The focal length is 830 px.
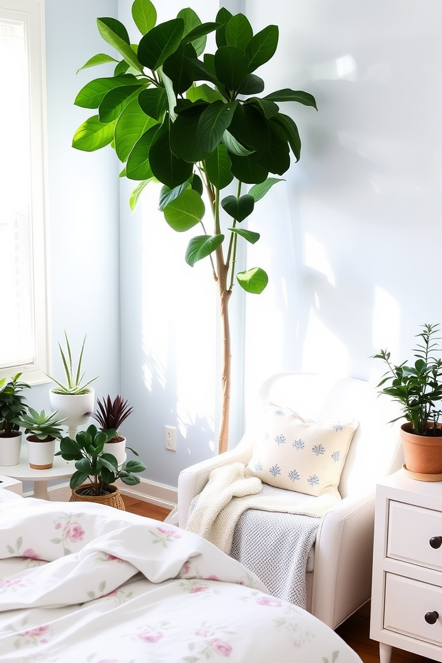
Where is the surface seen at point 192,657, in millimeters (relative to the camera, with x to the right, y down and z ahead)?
(-56, 632, 1587)

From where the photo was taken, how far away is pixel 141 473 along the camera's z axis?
4.19m

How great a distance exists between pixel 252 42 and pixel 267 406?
1.35 m

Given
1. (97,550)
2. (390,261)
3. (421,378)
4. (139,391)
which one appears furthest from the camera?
(139,391)

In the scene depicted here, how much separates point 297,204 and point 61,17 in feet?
4.48

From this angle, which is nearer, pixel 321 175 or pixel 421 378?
pixel 421 378

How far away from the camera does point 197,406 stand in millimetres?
3841

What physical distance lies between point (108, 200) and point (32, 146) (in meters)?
0.51

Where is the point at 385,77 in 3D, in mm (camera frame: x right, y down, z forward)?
(613, -946, 3104)

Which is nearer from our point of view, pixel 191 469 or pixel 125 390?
pixel 191 469

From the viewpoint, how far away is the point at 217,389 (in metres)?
3.74

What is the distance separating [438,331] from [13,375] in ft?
6.13

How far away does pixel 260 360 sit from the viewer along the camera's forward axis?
3.68 metres

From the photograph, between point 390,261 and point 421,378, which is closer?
point 421,378

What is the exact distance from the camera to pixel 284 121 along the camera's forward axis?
3.04 meters

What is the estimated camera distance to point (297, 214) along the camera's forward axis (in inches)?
136

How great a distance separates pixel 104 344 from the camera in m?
4.11

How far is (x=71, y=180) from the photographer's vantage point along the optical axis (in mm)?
3856

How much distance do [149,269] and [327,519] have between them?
1753 mm

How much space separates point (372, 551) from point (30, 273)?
1.95 meters

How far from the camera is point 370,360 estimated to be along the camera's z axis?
10.7 ft

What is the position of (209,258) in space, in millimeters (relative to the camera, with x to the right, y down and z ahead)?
(-48, -314, 3541)

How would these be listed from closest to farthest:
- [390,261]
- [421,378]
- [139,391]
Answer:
1. [421,378]
2. [390,261]
3. [139,391]
